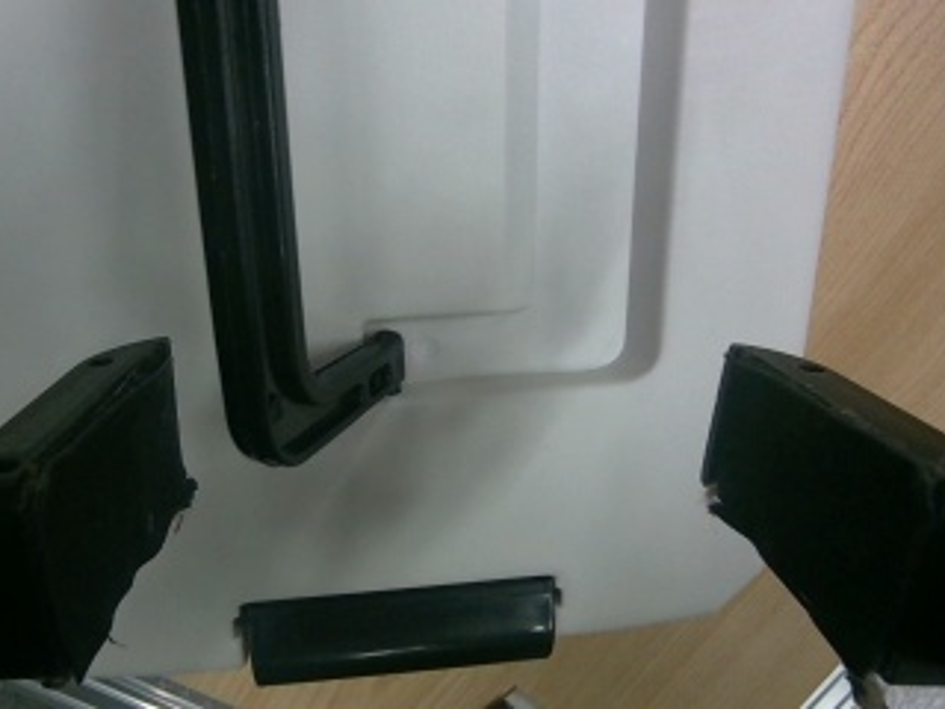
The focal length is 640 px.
(1) Along the image's horizontal, which way should someone push the lid to move it toward the black handle, right or left?
Solution: left
(2) If this photo were flipped vertically, which side would the black handle be on, right or left?
Solution: left
(3) Cropping in from just one edge, from which edge, top or bottom, would the black latch survive longer than the lid?
Solution: top
(4) Would the lid lead if the lid and the black handle got reeled in toward the camera together?
Solution: no
(5) If the black latch were pushed toward the right edge of the photo, would it get horizontally farther from the lid?
Solution: no
